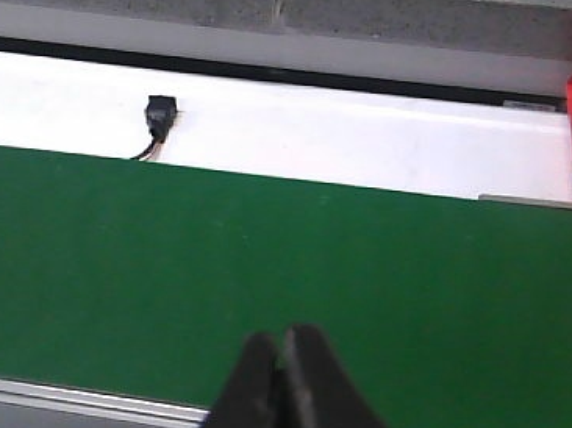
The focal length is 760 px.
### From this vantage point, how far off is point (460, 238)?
39.6cm

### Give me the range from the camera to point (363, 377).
34.3cm

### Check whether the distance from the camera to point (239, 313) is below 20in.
yep

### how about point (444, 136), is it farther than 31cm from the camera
yep

